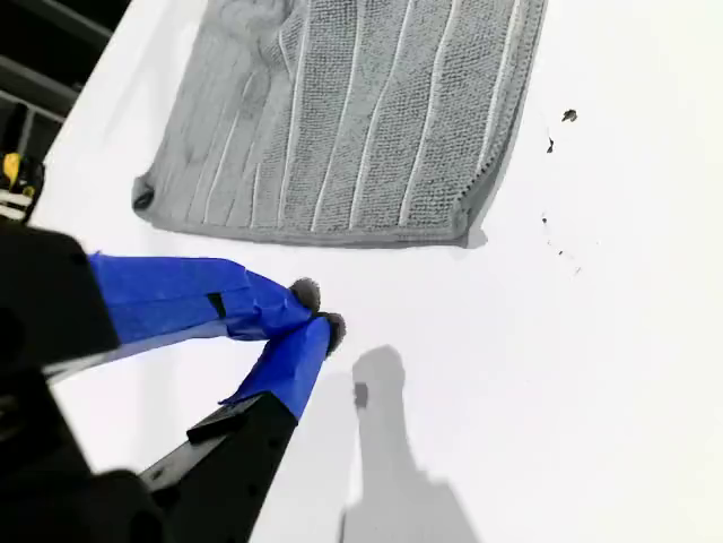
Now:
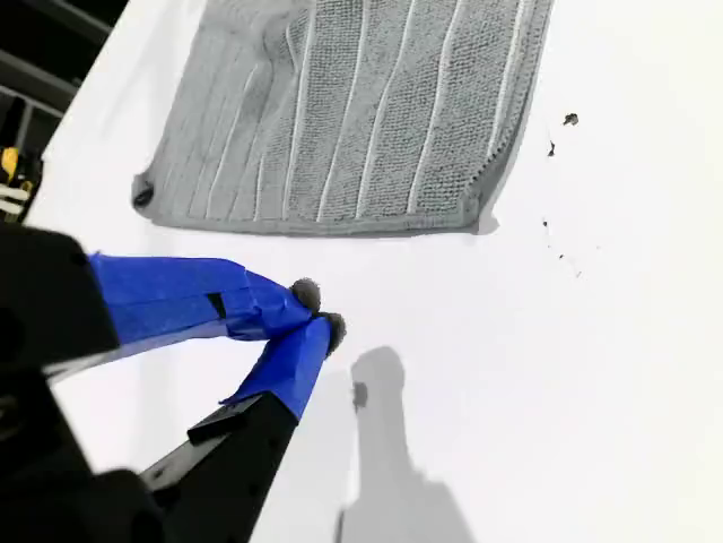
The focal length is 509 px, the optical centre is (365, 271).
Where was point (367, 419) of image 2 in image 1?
[369, 418]
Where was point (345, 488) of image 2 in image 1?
[347, 488]
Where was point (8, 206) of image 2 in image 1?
[10, 212]
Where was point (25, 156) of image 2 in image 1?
[27, 162]
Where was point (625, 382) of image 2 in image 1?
[626, 379]
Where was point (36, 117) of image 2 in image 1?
[38, 122]
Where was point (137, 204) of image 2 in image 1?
[137, 207]
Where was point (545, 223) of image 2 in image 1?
[544, 220]
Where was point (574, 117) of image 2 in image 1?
[573, 113]
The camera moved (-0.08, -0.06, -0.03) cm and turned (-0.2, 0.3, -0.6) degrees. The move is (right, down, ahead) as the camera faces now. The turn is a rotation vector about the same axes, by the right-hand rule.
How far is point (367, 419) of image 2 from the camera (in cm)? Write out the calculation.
Match in image 1: (369, 418)
Lens distortion: small
Corrected for the turn = (369, 418) rotated by (0.2, -0.3, 0.6) degrees = (365, 416)
Disparity in y = 416 - 419 = -3 px, too small to triangulate
Depth by eye ~ 14.1 cm
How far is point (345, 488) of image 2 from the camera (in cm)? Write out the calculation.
Match in image 1: (347, 488)
Lens distortion: small
Corrected for the turn = (347, 488) rotated by (0.2, -0.3, 0.6) degrees = (342, 486)
Disparity in x = 342 - 345 = -3 px, too small to triangulate
Depth by eye ~ 14.0 cm
